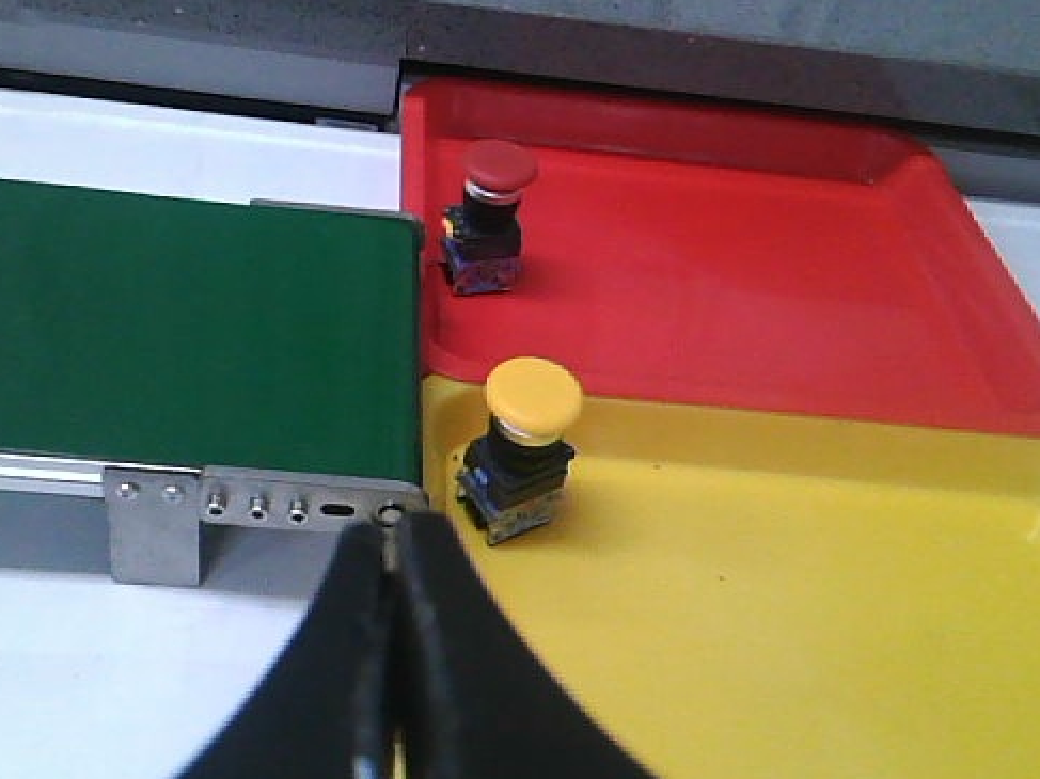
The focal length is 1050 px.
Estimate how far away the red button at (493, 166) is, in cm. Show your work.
Physical size ≈ 3.5 cm
Edge pixels: (464, 166), (537, 166)
Size in the image = 537 − 464 = 73 px
Distance = focal length × physical size / size in the image = 1050 × 3.5 / 73 = 50.3 cm
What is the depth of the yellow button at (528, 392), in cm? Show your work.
Physical size ≈ 3.6 cm
Edge pixels: (500, 364), (565, 429)
Size in the image = √((565 − 500)² + (429 − 364)²) = 92 px
Distance = focal length × physical size / size in the image = 1050 × 3.6 / 92 = 41.1 cm
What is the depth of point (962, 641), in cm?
42.5
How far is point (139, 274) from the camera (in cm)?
43.0
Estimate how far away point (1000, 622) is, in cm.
43.3
